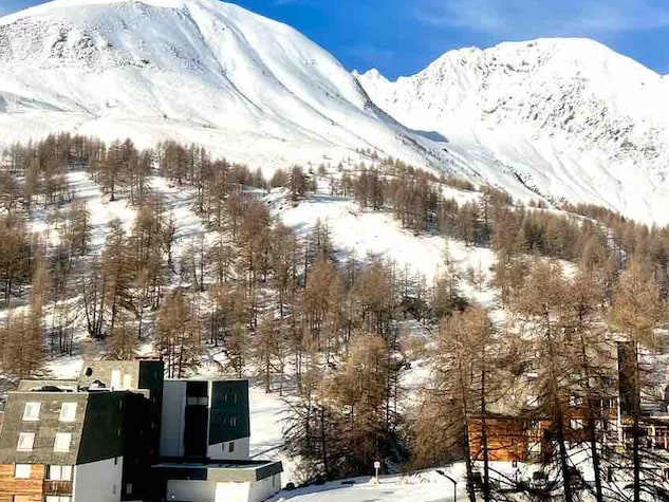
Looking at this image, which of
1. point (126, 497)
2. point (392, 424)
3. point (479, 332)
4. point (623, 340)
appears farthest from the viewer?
point (392, 424)

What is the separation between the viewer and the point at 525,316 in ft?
109

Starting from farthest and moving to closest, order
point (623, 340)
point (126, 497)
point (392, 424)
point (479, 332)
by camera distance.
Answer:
point (392, 424) > point (126, 497) > point (479, 332) > point (623, 340)

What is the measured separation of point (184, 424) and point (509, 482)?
33203 millimetres

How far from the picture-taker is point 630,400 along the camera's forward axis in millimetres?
29219

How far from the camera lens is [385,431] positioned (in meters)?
71.0

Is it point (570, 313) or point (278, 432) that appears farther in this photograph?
point (278, 432)

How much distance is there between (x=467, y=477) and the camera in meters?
33.2

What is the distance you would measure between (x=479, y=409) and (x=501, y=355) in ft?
7.13

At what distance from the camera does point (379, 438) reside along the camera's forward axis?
231 ft

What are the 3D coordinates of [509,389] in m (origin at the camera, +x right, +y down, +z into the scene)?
(6.41, 5.07, 32.94)

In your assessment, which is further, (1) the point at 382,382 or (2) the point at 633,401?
(1) the point at 382,382

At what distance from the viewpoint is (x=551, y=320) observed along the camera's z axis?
99.2 feet

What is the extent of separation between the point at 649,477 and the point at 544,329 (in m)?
5.78

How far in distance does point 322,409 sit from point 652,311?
44.0 m

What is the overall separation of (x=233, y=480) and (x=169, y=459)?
23.9ft

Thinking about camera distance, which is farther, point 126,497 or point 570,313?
point 126,497

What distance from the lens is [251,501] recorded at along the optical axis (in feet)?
178

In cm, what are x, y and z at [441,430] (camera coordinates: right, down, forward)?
(397, 665, 3371)

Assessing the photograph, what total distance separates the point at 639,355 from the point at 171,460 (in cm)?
3794

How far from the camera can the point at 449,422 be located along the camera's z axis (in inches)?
1282

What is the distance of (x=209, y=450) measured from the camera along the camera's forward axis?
6165cm

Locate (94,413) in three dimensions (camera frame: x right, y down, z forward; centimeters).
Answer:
(-1310, 897, 5241)
